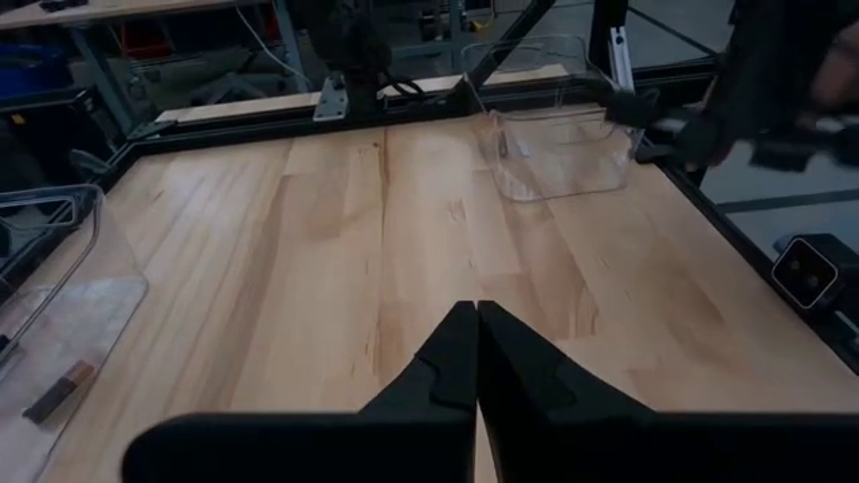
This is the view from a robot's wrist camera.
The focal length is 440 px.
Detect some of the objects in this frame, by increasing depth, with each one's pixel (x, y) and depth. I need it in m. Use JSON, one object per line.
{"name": "black camera", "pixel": [818, 273], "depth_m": 0.319}
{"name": "clear plastic bin", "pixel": [560, 149], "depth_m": 0.458}

